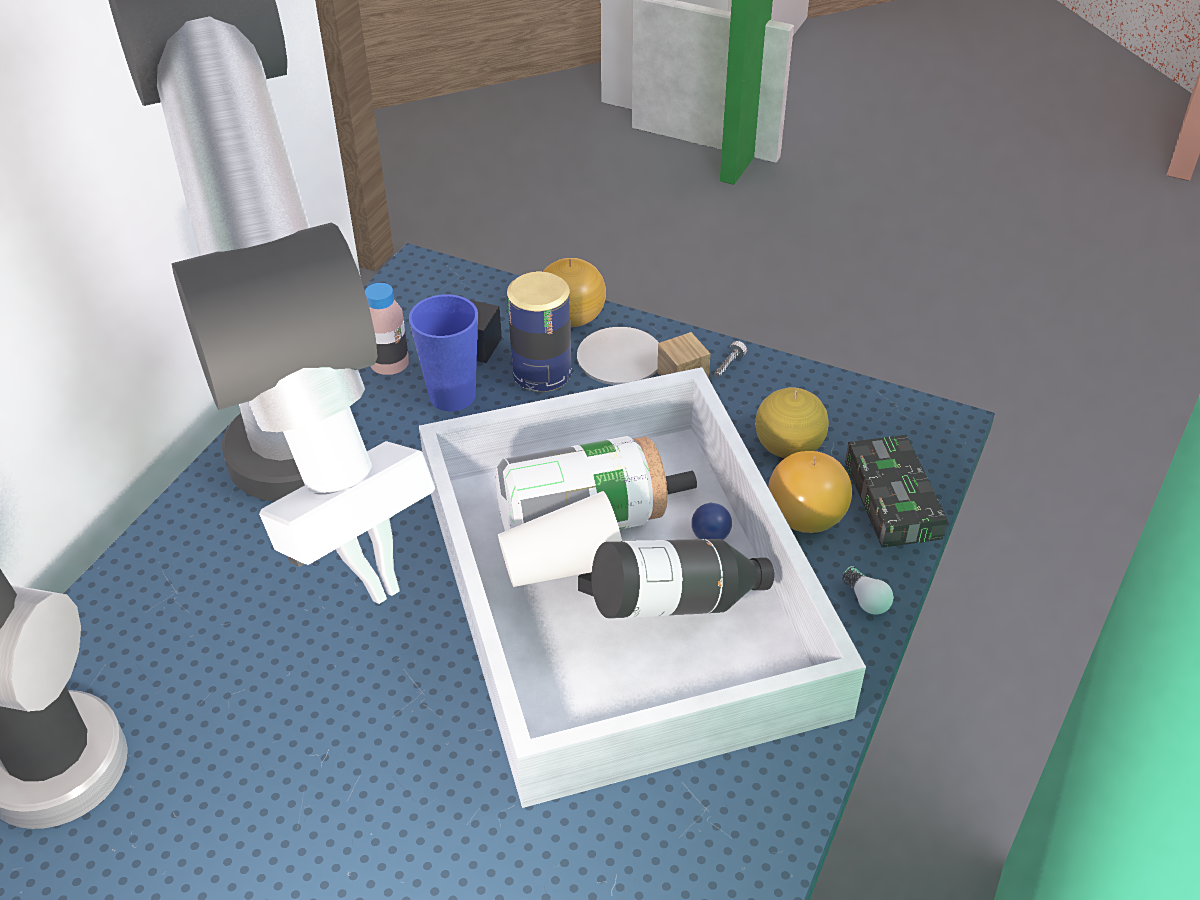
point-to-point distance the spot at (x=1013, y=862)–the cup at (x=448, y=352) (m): 1.06
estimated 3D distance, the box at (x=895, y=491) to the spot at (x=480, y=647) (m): 0.44
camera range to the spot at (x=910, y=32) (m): 3.86
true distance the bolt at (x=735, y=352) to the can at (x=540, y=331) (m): 0.23
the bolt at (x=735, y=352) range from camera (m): 1.50
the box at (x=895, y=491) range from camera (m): 1.32
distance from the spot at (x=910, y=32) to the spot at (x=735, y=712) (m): 3.21
